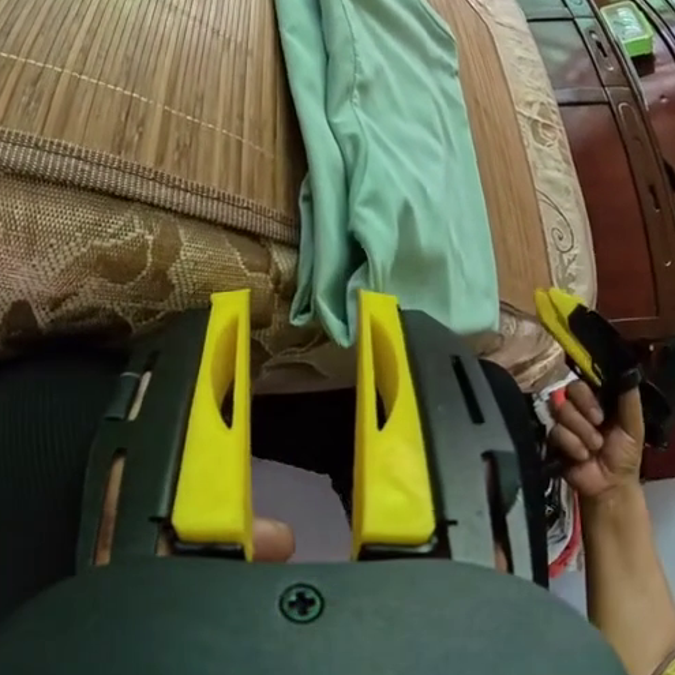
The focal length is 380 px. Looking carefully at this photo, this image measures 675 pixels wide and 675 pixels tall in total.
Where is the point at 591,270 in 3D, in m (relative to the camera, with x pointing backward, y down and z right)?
(-1.427, -0.261, 1.087)

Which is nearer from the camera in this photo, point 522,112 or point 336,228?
point 336,228

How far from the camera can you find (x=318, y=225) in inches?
13.72

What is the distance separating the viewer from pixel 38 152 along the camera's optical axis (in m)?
0.185

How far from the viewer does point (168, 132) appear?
0.857 feet

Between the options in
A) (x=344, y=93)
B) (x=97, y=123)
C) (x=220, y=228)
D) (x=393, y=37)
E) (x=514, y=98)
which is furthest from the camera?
(x=514, y=98)

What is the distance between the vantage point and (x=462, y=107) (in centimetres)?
72.4

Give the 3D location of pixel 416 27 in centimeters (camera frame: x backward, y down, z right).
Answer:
(-59.7, -60.3, 17.1)

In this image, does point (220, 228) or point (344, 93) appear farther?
point (344, 93)

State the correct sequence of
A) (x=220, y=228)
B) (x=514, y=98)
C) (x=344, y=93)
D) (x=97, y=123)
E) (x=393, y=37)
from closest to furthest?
1. (x=97, y=123)
2. (x=220, y=228)
3. (x=344, y=93)
4. (x=393, y=37)
5. (x=514, y=98)

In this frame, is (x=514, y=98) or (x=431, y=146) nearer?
(x=431, y=146)

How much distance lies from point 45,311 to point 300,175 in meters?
0.272

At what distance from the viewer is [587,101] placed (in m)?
1.513

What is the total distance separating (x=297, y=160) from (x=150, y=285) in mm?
201

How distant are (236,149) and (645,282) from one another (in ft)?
6.152

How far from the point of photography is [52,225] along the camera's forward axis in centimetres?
20.6

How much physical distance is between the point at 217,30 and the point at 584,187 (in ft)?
6.023

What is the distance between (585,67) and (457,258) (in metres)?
1.977

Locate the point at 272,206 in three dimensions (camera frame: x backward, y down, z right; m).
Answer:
(-0.337, -0.121, -0.060)

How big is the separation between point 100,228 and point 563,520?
163.5 centimetres

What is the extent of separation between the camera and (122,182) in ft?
0.760

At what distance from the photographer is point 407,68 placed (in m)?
0.554

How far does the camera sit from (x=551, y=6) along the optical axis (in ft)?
5.084
